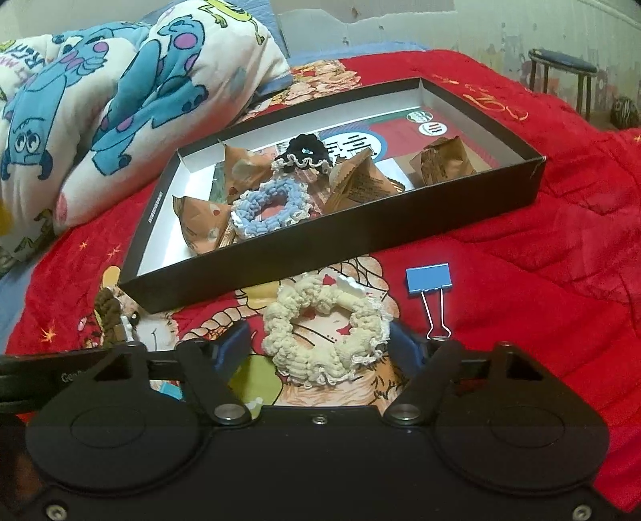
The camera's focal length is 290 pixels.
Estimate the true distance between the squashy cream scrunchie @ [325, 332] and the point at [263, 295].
4.9 centimetres.
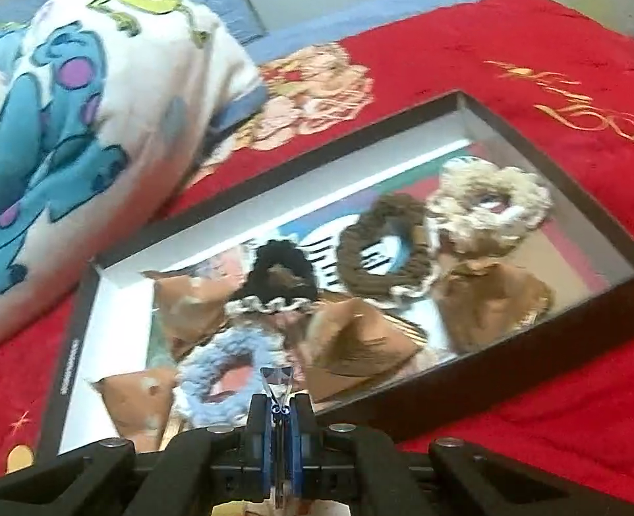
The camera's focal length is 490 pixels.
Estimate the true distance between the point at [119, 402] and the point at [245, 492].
16.1 centimetres.
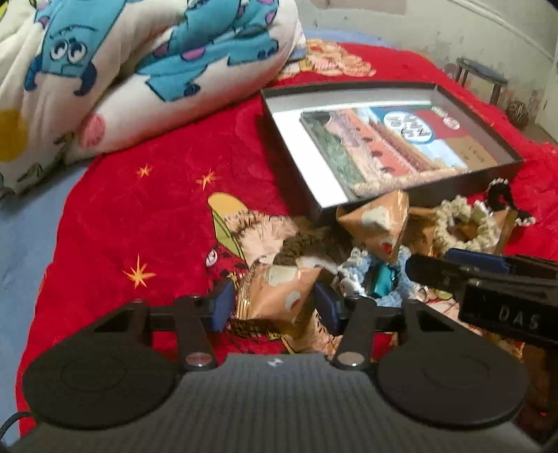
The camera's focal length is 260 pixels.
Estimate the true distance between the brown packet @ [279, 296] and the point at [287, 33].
38.4 centimetres.
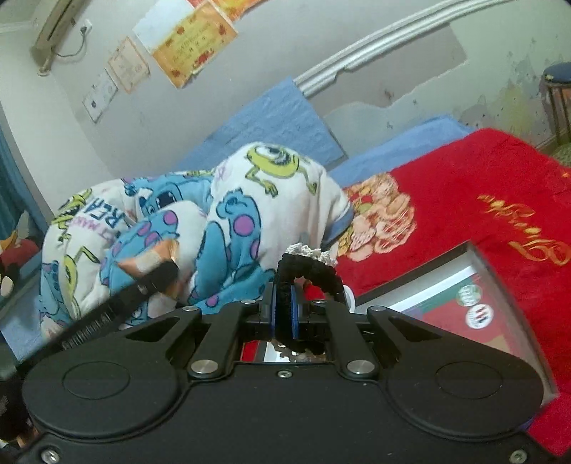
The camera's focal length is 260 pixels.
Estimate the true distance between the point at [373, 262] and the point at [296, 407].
37.5 centimetres.
